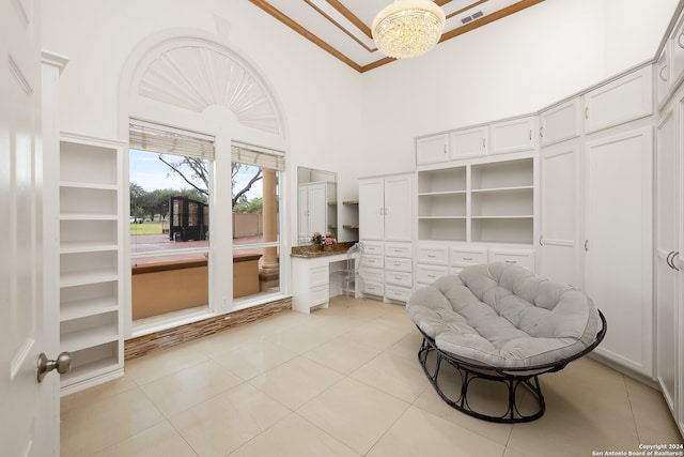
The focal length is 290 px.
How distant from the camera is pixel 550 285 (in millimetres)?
2402

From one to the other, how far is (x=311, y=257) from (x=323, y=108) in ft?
8.19

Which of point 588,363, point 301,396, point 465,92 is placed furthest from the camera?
point 465,92

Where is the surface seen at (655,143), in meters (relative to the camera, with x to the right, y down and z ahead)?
(2.39, -0.64, 2.21)

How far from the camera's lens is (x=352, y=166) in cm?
540

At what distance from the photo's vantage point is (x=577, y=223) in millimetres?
2799

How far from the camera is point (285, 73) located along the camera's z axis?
166 inches

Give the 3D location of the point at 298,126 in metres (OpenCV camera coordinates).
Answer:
(-0.66, -1.54, 4.41)

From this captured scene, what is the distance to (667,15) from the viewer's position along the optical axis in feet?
8.12

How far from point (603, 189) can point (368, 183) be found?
2953 millimetres

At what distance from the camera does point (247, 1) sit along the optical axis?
12.1 feet

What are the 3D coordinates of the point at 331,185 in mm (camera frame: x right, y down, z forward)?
(-176, -739, 5020)

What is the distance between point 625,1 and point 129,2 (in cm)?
497

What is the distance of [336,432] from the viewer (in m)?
1.84

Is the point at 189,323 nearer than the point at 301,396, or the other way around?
the point at 301,396

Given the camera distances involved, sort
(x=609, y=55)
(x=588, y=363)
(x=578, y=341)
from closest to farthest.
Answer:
(x=578, y=341)
(x=588, y=363)
(x=609, y=55)

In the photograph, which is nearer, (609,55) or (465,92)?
(609,55)

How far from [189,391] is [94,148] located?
2.22 meters

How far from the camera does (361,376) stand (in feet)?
8.20

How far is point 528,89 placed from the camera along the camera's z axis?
3.87 meters

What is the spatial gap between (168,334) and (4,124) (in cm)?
300

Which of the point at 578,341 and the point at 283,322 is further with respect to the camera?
the point at 283,322

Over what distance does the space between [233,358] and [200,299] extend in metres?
1.18
